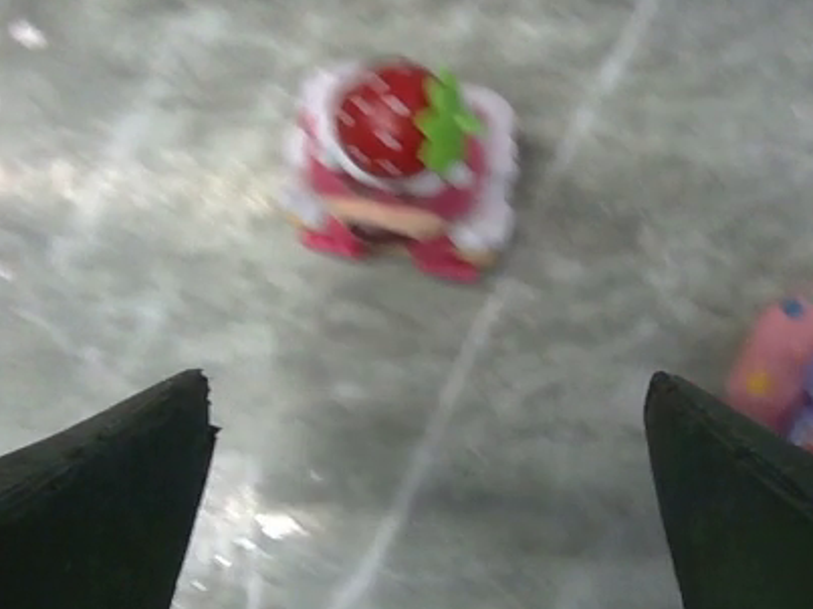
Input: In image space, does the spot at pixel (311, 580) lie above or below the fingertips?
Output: below
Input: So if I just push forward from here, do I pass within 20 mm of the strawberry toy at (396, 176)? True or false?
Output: false
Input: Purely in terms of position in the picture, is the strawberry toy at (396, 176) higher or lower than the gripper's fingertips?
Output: higher
